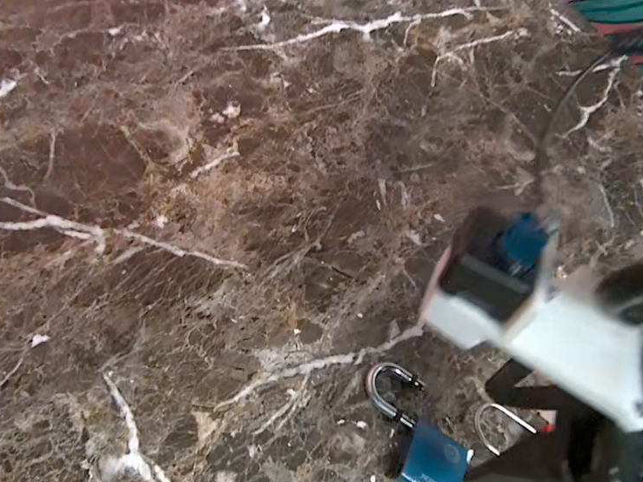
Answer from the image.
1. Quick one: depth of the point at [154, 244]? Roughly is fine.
15 inches
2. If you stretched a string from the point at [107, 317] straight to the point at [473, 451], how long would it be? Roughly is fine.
9 inches
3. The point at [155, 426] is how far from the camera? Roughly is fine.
13 inches
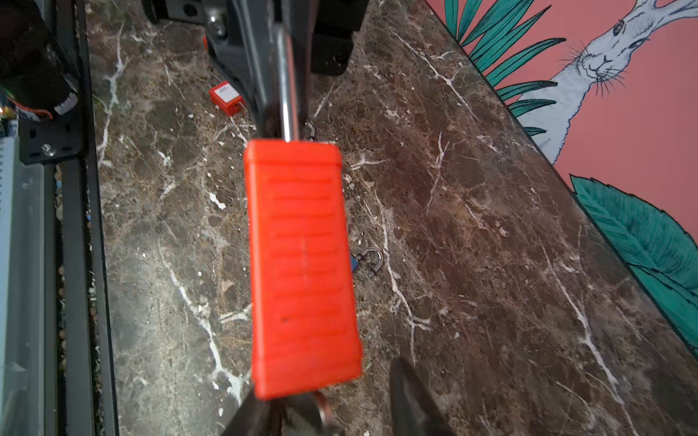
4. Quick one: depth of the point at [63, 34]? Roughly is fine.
17 inches
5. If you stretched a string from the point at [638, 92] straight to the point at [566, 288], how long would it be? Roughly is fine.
12 inches
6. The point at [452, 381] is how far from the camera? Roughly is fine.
13 inches
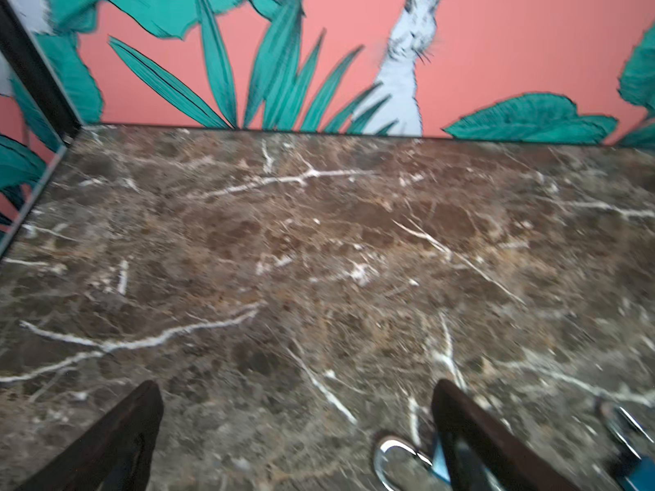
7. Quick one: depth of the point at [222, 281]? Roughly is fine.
12 inches
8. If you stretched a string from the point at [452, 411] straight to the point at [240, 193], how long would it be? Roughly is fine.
13 inches
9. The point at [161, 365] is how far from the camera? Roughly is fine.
10 inches
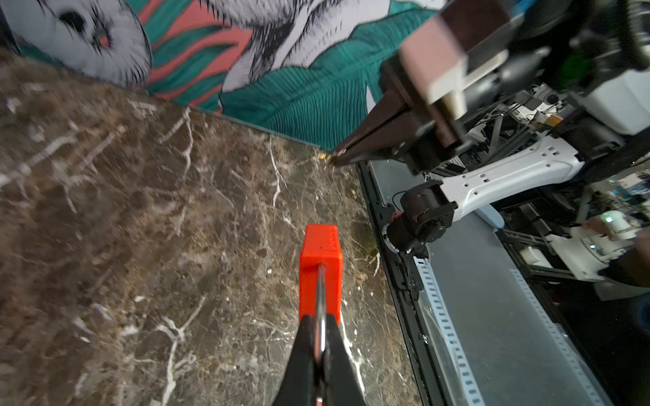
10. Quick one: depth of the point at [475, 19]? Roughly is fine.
4 inches
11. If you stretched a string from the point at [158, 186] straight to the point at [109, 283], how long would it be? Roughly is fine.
6 inches
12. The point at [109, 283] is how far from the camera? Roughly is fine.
10 inches
